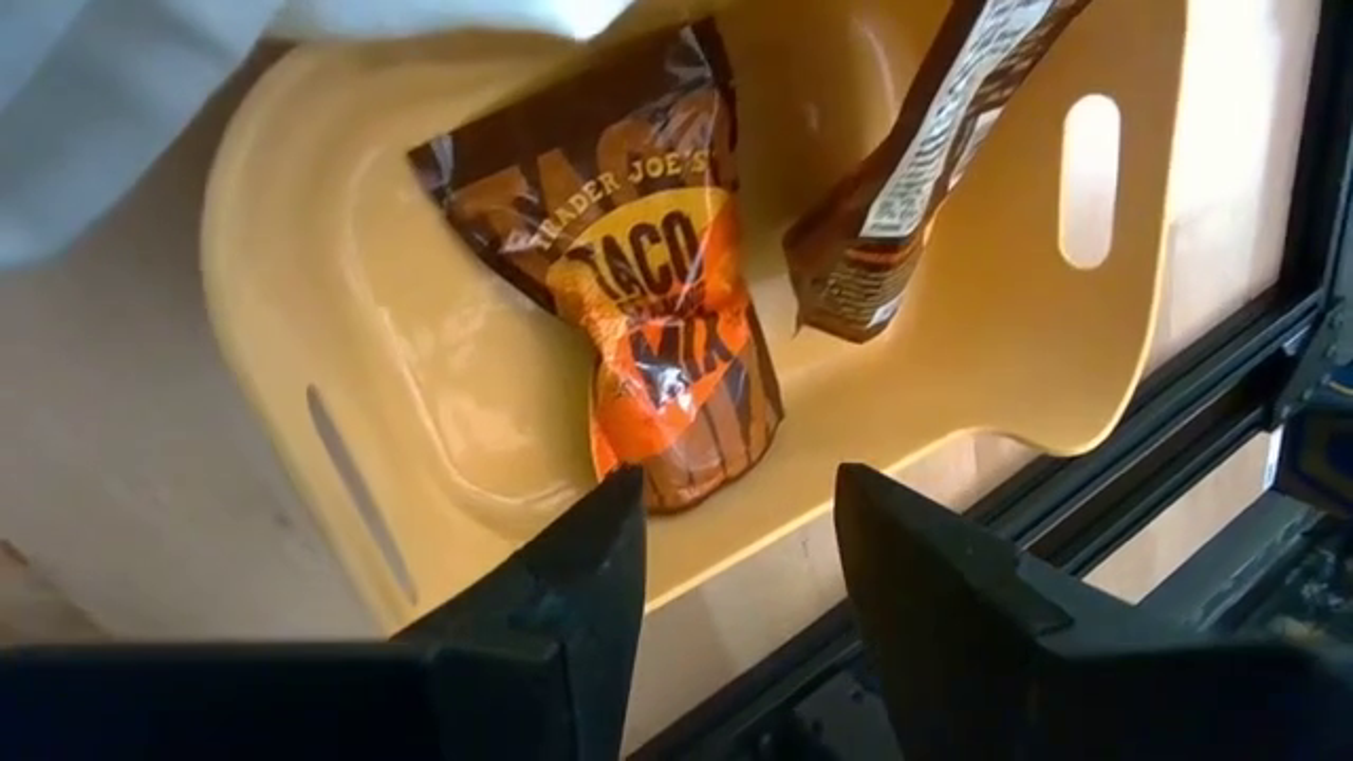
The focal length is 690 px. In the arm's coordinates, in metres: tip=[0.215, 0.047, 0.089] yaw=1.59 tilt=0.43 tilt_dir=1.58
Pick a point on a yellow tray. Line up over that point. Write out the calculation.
Yellow tray: pixel (381, 442)
Where the gripper would land: (593, 357)
Offset right in the image ~ -0.051 m
Offset up in the image ~ -0.020 m
Image right, in the arm's axes = (cos(yaw), sin(yaw)) = (cos(1.59), sin(1.59)) = (-0.019, 1.000)
Image up, in the arm's axes = (-sin(yaw), cos(yaw)) = (-1.000, -0.019)
Move = offset right * image right + offset up * image up = -0.051 * (-0.019, 1.000) + (-0.020) * (-1.000, -0.019) = (0.021, -0.051) m
New position = tip + move = (0.215, 0.047) + (0.021, -0.051) = (0.236, -0.004) m
Length of the move = sqrt(0.021**2 + (-0.051)**2) = 0.055 m
Lined up to begin with (within 0.02 m)? 0.055 >= 0.02, so no
